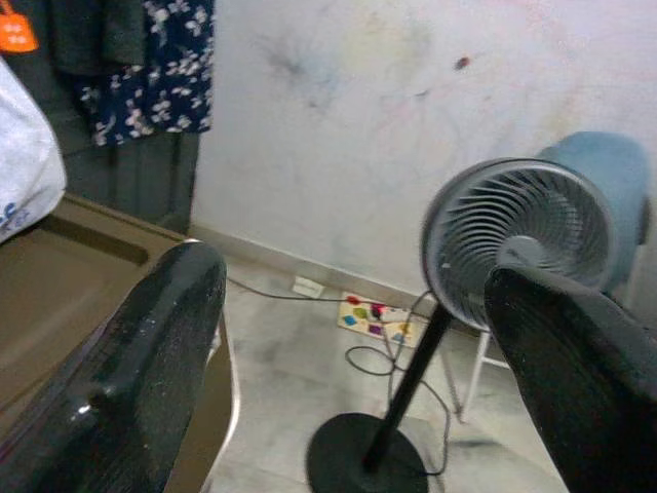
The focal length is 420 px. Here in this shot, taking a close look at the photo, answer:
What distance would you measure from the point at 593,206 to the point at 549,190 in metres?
0.065

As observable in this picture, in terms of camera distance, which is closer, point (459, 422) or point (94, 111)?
point (94, 111)

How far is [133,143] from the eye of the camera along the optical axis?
1.024m

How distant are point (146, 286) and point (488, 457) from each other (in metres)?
1.216

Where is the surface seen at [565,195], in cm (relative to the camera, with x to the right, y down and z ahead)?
(32.1, -7.1, 56.5)

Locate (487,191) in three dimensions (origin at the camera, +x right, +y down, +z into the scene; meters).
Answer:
(0.214, -0.076, 0.565)

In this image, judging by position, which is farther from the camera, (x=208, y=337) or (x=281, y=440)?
(x=281, y=440)

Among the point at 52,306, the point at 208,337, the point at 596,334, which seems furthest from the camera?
the point at 52,306

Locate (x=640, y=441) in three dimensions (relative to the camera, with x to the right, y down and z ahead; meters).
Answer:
(0.042, 0.026, 0.057)

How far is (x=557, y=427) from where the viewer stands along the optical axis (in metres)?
0.074

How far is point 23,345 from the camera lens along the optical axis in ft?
0.794

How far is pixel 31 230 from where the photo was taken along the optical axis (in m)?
0.328

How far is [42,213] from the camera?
1.069 feet

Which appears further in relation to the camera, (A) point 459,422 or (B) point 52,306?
(A) point 459,422

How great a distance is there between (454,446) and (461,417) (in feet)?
0.306

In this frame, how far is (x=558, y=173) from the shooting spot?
556 millimetres

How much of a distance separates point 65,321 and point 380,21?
1171mm

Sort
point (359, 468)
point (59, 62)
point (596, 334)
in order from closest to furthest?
point (596, 334), point (59, 62), point (359, 468)

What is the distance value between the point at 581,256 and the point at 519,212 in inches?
4.49

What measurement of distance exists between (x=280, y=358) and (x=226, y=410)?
775 millimetres

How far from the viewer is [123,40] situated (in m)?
0.701

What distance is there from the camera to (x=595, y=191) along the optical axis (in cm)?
56.2

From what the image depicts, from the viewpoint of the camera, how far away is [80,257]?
0.318m
